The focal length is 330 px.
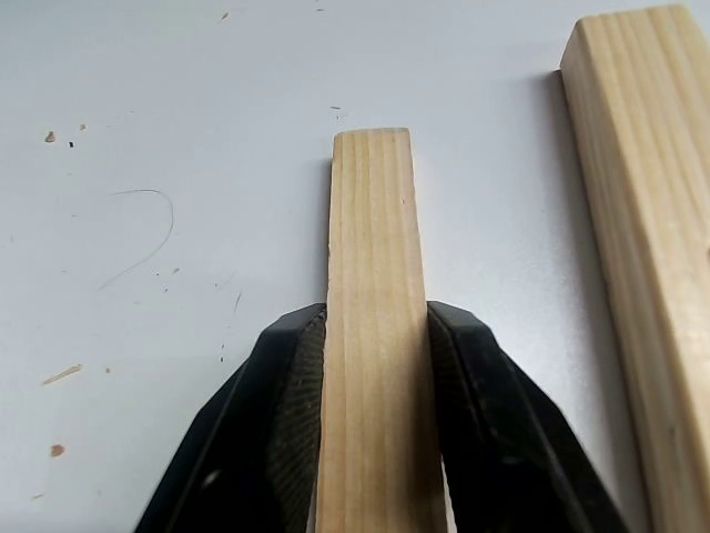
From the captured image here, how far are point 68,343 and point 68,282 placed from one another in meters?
0.021

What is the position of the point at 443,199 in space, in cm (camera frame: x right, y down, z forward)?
(2.4, -2.9, 10.8)

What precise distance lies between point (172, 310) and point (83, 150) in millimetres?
84

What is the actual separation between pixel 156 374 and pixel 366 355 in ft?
0.195

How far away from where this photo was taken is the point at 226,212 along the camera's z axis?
0.368 ft

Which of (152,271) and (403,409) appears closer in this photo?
(403,409)

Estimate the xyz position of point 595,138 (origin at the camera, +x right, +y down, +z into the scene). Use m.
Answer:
(0.066, -0.044, 0.098)

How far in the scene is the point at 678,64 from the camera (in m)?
0.094

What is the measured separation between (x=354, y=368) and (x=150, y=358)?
0.195ft

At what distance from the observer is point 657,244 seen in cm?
7.6

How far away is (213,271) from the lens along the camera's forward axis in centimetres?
10.5

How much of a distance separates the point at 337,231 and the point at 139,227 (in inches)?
2.75

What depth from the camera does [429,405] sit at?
8.0cm

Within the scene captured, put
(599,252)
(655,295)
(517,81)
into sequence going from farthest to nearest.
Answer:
(517,81), (599,252), (655,295)

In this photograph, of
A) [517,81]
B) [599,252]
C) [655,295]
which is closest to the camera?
[655,295]

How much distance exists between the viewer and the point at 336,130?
0.398ft

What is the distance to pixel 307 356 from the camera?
76 mm

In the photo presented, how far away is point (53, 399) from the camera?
0.308ft

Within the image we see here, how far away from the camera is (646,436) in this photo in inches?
3.06

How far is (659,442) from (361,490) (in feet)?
0.215

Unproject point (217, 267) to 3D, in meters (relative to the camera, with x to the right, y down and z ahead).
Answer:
(-0.047, -0.007, 0.105)
